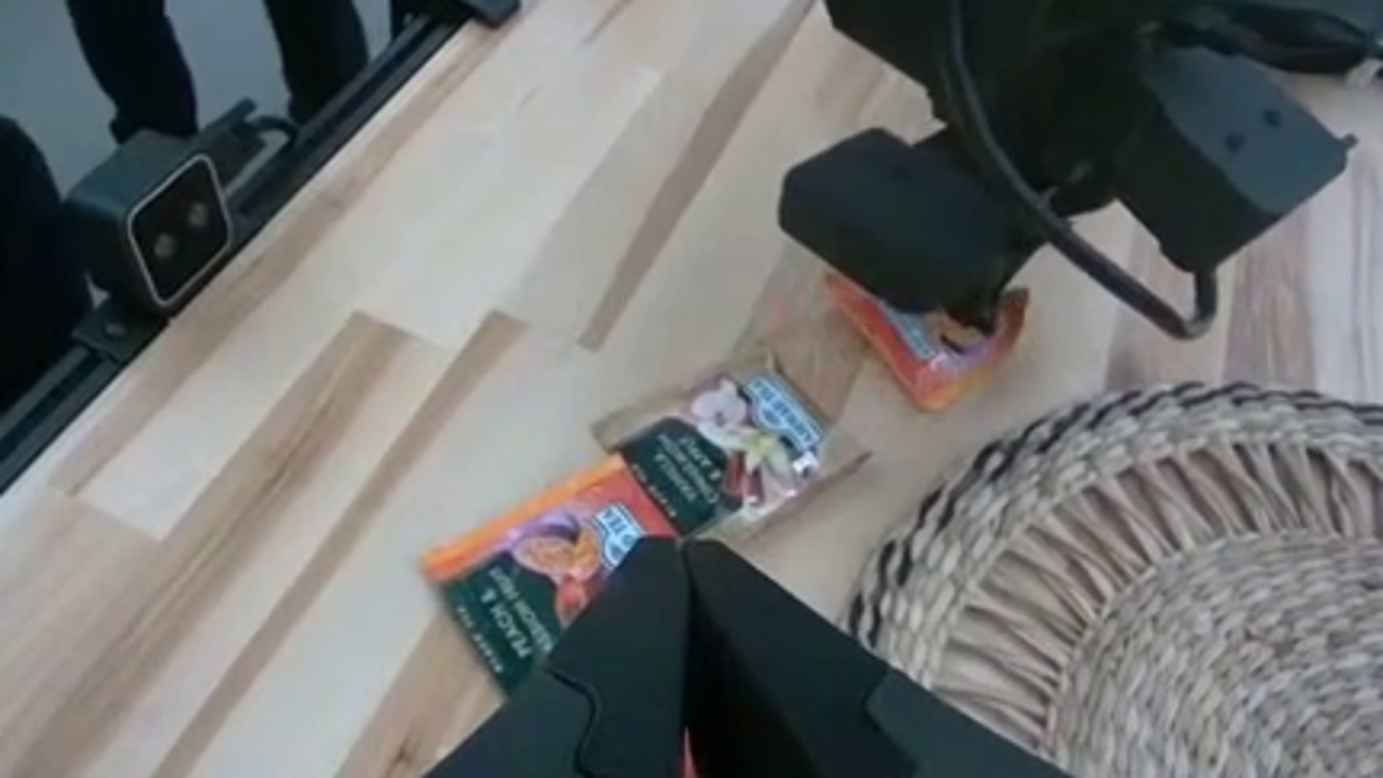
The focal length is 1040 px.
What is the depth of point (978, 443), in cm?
37.4
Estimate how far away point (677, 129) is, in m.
0.463
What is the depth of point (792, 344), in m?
0.394
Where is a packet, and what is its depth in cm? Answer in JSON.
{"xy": [728, 446], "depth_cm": 35.8}
